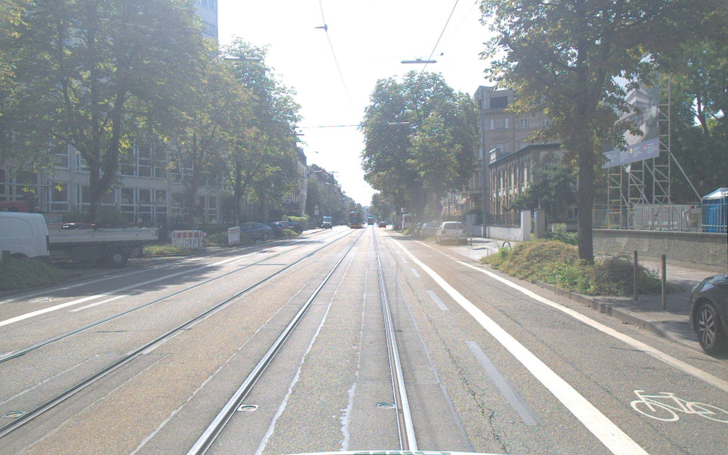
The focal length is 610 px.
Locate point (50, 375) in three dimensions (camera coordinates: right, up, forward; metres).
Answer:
(-3.38, -1.53, 6.48)

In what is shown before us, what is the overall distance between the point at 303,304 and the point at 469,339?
13.9 feet

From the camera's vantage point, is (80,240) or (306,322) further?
(80,240)

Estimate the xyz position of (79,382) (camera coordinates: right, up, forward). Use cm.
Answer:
(-289, -150, 610)

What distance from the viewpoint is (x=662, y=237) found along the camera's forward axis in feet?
63.6

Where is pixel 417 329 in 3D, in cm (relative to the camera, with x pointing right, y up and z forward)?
(69, -146, 887)

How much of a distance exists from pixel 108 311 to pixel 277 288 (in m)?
4.06

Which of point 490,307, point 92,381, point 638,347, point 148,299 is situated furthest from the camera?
point 148,299

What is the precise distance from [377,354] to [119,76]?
17.4 m

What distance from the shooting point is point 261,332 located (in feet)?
28.3

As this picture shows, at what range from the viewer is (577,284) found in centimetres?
1349

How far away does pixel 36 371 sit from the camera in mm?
6628

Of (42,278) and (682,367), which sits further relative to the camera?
(42,278)

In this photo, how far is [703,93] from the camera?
32.6 m

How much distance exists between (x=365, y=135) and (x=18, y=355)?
5837 centimetres

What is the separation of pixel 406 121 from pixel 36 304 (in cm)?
4856

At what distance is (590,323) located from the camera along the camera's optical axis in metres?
9.76

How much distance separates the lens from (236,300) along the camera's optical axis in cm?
1222

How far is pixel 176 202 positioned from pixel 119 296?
2052 inches

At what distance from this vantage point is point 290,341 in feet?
26.5

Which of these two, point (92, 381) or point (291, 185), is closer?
point (92, 381)

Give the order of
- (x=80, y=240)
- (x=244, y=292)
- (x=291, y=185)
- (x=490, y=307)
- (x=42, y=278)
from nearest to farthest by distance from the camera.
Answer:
(x=490, y=307), (x=244, y=292), (x=42, y=278), (x=80, y=240), (x=291, y=185)

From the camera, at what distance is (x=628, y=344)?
8.08 m
